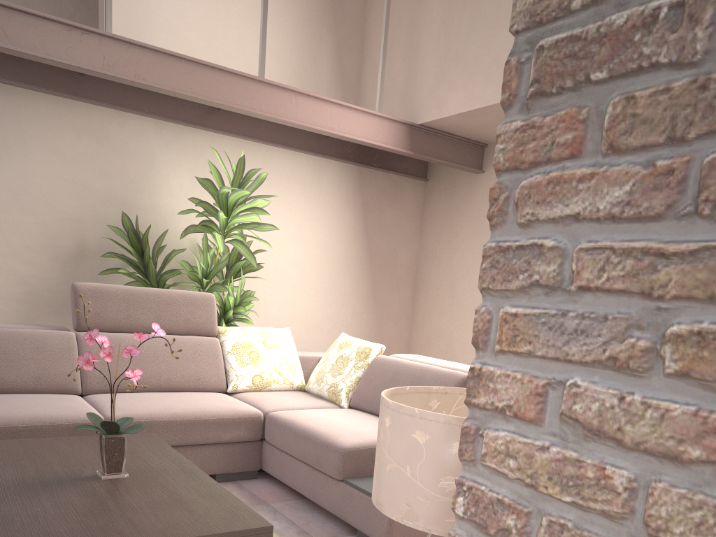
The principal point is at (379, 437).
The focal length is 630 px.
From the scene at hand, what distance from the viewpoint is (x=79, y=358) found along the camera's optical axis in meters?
1.95

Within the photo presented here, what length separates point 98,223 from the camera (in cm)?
415

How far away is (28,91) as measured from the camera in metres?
3.78

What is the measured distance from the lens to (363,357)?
3.67 m

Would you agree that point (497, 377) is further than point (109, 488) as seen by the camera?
No

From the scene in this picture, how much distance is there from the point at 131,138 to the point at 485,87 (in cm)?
231

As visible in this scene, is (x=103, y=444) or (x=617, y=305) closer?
(x=617, y=305)

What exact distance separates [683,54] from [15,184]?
4.26 m

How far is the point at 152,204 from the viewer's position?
14.1 ft

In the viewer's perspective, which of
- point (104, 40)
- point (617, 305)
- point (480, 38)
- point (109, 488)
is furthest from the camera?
point (480, 38)

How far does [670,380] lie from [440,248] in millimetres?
5025

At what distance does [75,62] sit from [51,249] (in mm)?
1174

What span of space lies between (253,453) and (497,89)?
8.75ft

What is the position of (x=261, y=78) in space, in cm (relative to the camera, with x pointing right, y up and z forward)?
(-71, 216, 381)

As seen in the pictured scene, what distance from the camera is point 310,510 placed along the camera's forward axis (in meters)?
3.00

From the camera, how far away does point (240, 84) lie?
3.78 metres

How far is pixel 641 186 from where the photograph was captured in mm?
643

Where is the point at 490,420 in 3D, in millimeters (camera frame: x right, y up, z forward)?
(148, 23, 845)

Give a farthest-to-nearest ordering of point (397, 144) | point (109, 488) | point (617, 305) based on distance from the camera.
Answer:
point (397, 144)
point (109, 488)
point (617, 305)

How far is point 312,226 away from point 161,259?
1.23m

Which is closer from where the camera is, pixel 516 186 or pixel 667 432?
pixel 667 432

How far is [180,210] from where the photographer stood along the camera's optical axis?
174 inches

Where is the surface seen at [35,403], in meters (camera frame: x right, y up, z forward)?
(-1.57, 0.16, 2.90)
